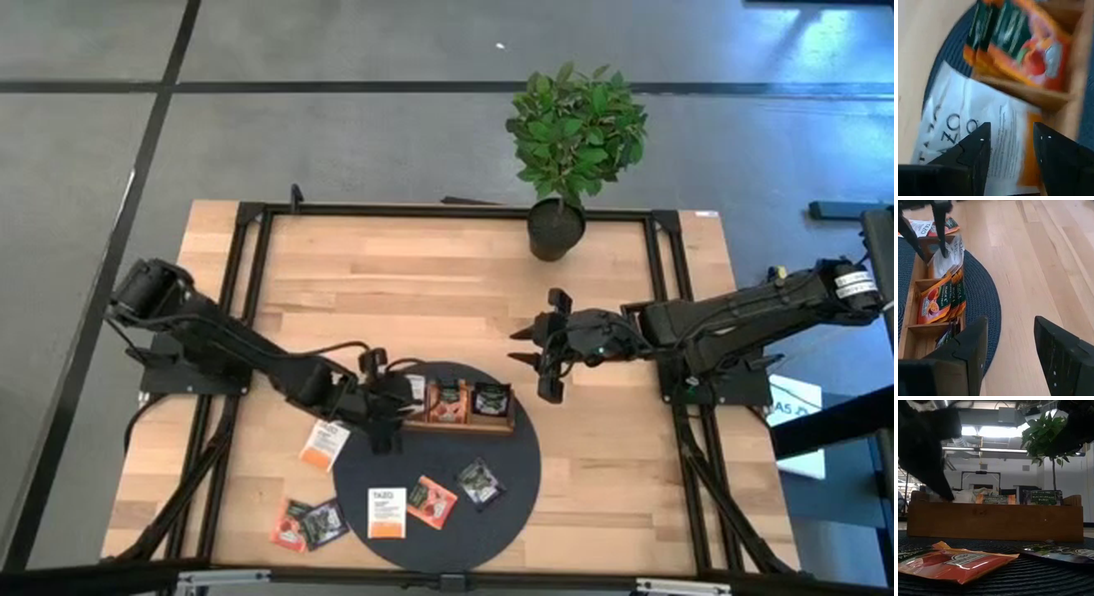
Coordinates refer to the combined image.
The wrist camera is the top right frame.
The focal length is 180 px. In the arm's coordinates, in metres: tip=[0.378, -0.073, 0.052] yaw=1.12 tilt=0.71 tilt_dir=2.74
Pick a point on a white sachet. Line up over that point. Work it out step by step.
White sachet: at (973, 119)
Going straight down, the gripper lands at: (1006, 132)
Offset right in the image ≈ -0.020 m
Offset up in the image ≈ 0.005 m
Image right, in the arm's axes = (cos(yaw), sin(yaw)) = (cos(1.12), sin(1.12)) = (0.436, 0.900)
Image up, in the arm's axes = (-sin(yaw), cos(yaw)) = (-0.900, 0.436)
Move = offset right * image right + offset up * image up = -0.020 * (0.436, 0.900) + 0.005 * (-0.900, 0.436) = (-0.013, -0.016) m
New position = tip + move = (0.378, -0.073) + (-0.013, -0.016) = (0.365, -0.089) m
Length of the move = sqrt((-0.013)^2 + (-0.016)^2) = 0.021 m
Lined up to begin with (within 0.02 m)? 0.021 >= 0.02, so no
